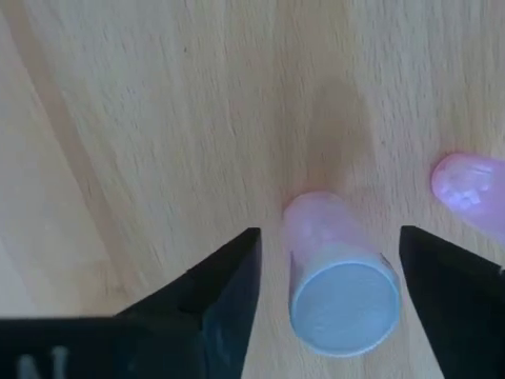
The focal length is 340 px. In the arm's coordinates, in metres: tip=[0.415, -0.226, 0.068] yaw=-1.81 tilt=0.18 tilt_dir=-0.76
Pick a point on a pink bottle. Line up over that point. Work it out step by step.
Pink bottle: at (331, 267)
Where the gripper would land: (329, 243)
Offset right in the picture ≈ -0.006 m
Offset up in the picture ≈ 0.007 m (as if seen from straight overhead; perspective puts the point's pixel below the landing spot)
Picture right, in the arm's axes = (cos(yaw), sin(yaw)) = (cos(-1.81), sin(-1.81)) = (-0.237, -0.972)
Picture up, in the arm's axes = (-sin(yaw), cos(yaw)) = (0.972, -0.237)
Move = offset right · picture right + offset up · picture up = -0.006 · (-0.237, -0.972) + 0.007 · (0.972, -0.237) = (0.008, 0.004) m
Target = tip + move = (0.415, -0.226) + (0.008, 0.004) = (0.423, -0.222) m
Length of the move = √(0.008² + 0.004²) = 0.009 m
Lined up already (within 0.02 m)? 0.009 < 0.02, so yes
